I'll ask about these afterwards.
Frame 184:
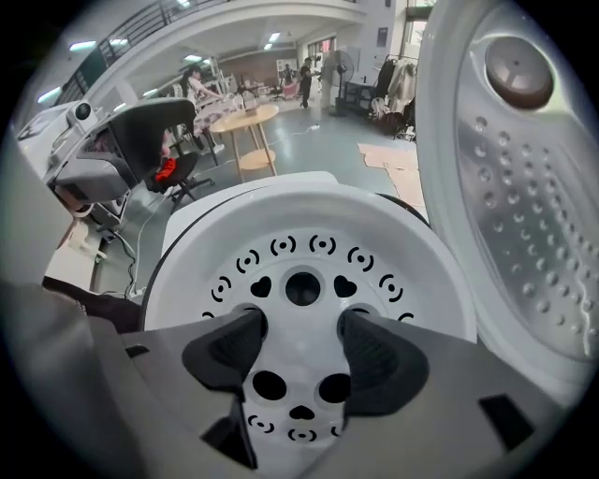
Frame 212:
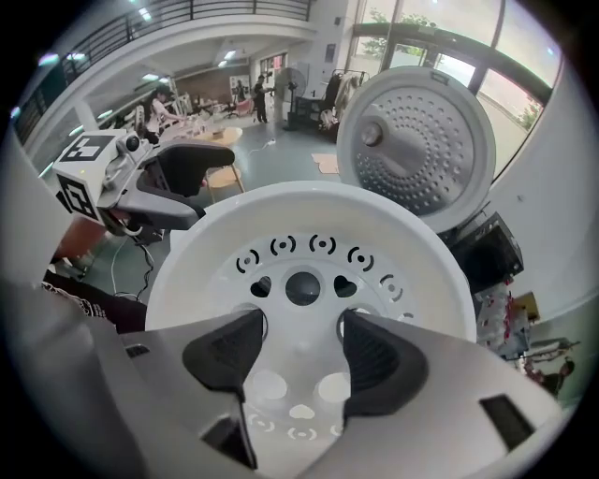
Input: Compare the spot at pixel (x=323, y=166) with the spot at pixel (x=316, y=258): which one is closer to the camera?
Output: the spot at pixel (x=316, y=258)
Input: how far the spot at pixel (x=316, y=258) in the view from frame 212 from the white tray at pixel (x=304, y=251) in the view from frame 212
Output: approx. 0.010 m
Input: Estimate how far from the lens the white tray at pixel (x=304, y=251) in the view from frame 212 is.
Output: approx. 0.104 m
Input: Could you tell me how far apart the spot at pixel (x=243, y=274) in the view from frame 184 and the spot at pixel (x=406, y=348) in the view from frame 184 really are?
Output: approx. 0.107 m
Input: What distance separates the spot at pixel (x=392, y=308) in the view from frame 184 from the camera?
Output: approx. 0.091 m
